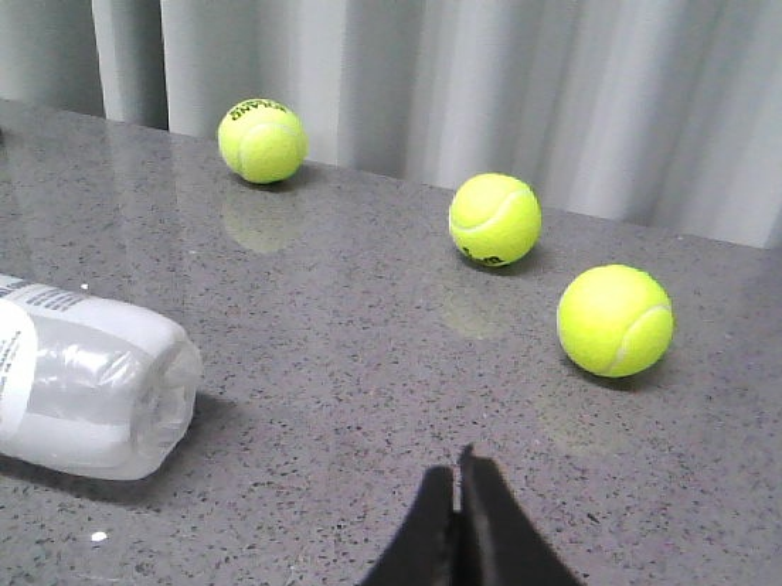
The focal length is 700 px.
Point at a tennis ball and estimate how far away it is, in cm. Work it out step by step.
Position in the image: (615, 317)
Edge pixels: (559, 329), (671, 312)
Size in pixels = sqrt((671 - 559)^2 + (329 - 312)^2) = 113 px
Physical size: about 6.4 cm
Depth = focal length * physical size / size in pixels = 700 * 6.4 / 113 = 39.6 cm
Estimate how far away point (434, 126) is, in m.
0.63
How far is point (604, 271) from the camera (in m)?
0.41
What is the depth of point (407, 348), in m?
0.42
